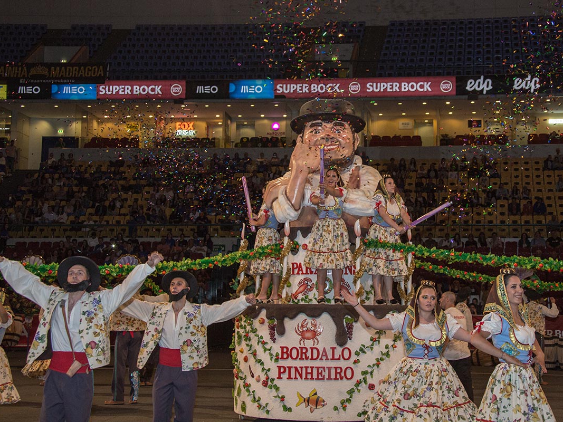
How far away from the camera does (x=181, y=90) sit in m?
25.8

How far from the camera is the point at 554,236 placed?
18.1m

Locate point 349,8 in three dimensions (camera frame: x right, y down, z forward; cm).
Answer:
(286, -857, 3048)

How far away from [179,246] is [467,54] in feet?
47.8

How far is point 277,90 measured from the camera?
25.3 metres

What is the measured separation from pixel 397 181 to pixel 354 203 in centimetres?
1449

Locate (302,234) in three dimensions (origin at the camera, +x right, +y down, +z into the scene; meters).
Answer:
(0.26, 0.29, 8.83)

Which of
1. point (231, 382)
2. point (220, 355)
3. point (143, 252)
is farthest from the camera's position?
point (143, 252)

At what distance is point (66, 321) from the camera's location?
5616 mm

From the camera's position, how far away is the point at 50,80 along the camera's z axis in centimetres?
2643

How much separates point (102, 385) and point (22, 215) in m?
11.6

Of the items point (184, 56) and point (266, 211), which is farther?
point (184, 56)

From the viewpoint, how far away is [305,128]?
31.4 ft

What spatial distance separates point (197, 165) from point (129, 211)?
8.19ft

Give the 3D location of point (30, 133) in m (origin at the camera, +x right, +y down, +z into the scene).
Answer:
(-10.52, -3.24, 30.22)

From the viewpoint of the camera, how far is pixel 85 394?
18.1 ft

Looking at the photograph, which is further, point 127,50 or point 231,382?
point 127,50

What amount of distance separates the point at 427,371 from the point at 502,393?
678 mm

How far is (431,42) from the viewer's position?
2820 centimetres

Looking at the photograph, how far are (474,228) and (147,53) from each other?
16028 millimetres

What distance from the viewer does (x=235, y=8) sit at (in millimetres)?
30544

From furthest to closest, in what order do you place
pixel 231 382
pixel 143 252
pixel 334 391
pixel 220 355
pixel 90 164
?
pixel 90 164
pixel 143 252
pixel 220 355
pixel 231 382
pixel 334 391

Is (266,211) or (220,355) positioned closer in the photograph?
(266,211)
